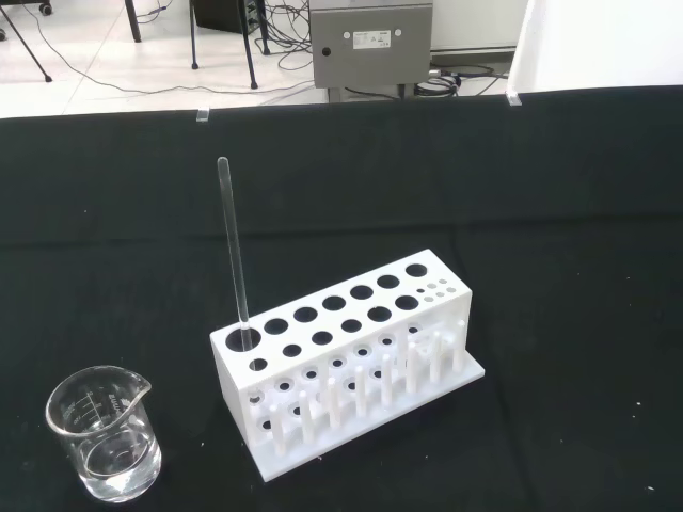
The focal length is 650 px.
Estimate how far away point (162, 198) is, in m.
0.877
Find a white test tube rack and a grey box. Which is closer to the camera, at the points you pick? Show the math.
White test tube rack: at (351, 360), depth ~ 57.7 cm
Grey box: at (370, 42), depth ~ 224.2 cm
Compare the depths: 57.7 < 224.2
Answer: white test tube rack
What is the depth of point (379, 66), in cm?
230.3
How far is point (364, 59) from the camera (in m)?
2.278
